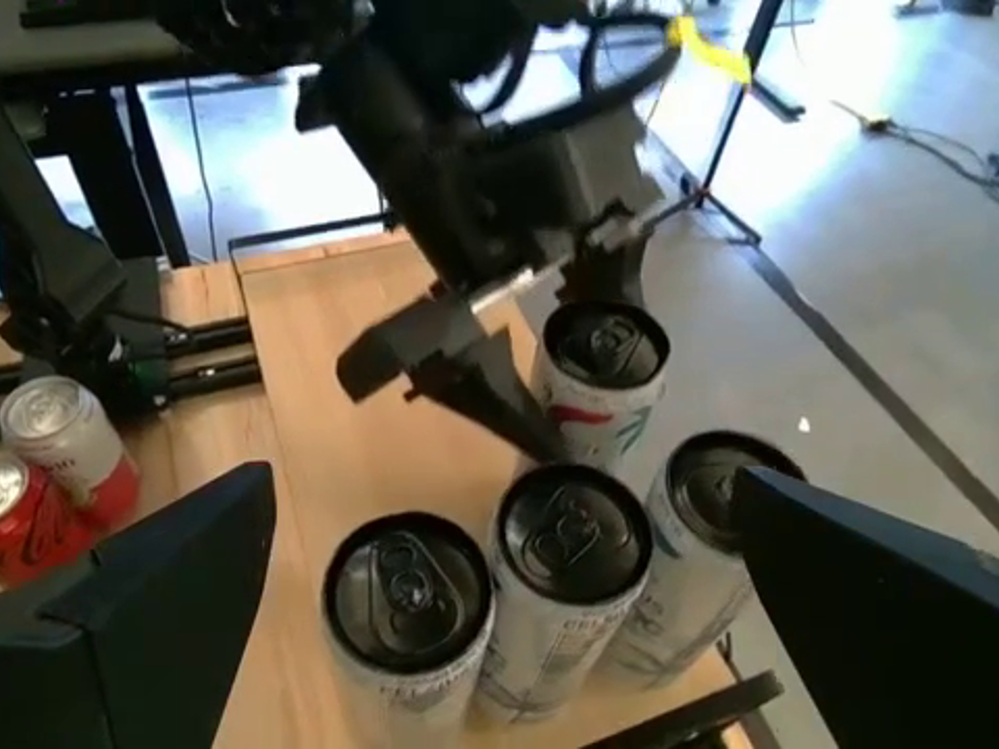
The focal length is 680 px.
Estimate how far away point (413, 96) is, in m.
0.279
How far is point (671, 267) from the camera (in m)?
2.117
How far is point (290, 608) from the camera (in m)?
0.509
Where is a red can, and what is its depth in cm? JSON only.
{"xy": [7, 519], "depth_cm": 41.9}
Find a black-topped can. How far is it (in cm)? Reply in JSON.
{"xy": [700, 589], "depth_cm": 24.2}
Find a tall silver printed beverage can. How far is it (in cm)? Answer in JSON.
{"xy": [571, 554], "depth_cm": 22.5}
